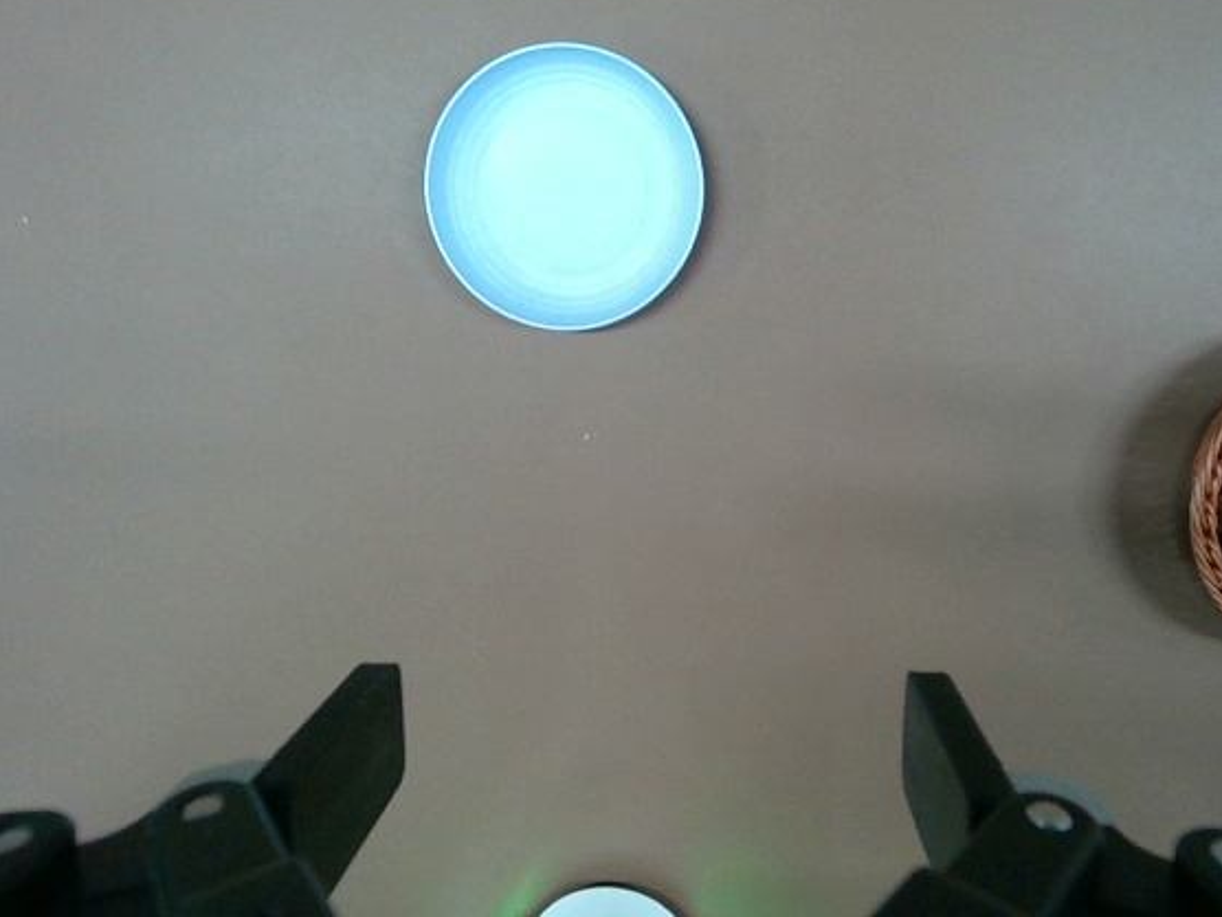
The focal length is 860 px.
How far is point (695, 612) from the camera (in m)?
0.68
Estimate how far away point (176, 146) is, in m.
0.63
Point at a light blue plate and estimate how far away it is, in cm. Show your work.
Pixel: (568, 185)
Edges: (564, 42), (564, 333)
Size in the image = 333 - 42 = 291 px
Actual size ≈ 20.3 cm
Distance from the camera = focal length * actual size / size in the image = 860 * 20.3 / 291 = 60.0 cm
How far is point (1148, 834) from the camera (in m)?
0.70
